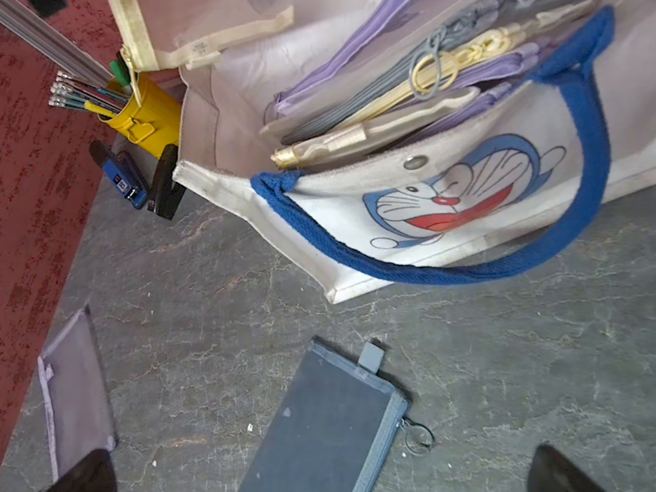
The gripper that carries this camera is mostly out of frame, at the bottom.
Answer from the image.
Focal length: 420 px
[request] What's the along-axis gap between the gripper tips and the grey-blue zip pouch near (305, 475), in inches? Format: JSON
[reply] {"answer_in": 8.0}
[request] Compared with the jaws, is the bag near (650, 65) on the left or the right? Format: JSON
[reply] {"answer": "right"}
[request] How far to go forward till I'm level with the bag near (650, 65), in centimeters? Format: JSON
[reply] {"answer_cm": 19.7}
